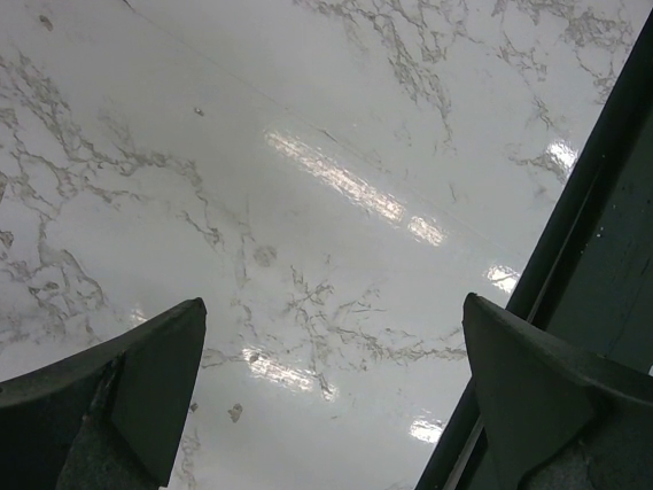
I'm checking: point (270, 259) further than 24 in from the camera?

No.

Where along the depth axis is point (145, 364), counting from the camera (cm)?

The camera is 10.3 cm from point (145, 364).

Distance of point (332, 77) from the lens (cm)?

That's 26.3 cm.

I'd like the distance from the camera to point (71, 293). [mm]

It's about 231 mm away.

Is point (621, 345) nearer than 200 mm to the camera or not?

No.

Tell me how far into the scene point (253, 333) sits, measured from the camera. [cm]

Close to 26.1 cm.

